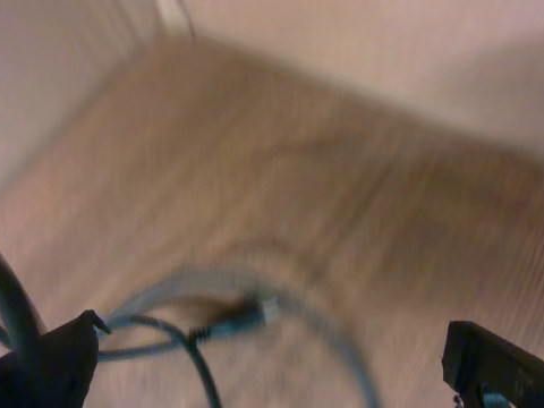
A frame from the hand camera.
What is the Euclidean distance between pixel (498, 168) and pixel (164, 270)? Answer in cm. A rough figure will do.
23 cm or so.

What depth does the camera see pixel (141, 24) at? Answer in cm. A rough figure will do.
Depth: 33 cm.

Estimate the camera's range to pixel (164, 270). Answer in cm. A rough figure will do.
Roughly 25 cm.

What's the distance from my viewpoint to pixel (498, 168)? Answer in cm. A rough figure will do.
Estimated at 24 cm.

